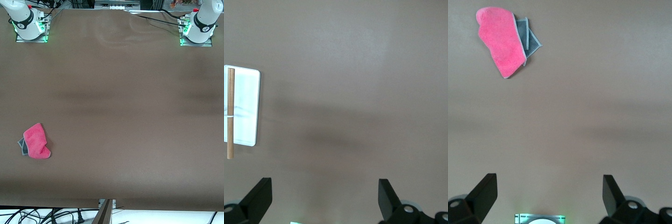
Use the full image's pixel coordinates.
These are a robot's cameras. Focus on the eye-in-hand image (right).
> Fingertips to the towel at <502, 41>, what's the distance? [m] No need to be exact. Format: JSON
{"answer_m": 0.45}
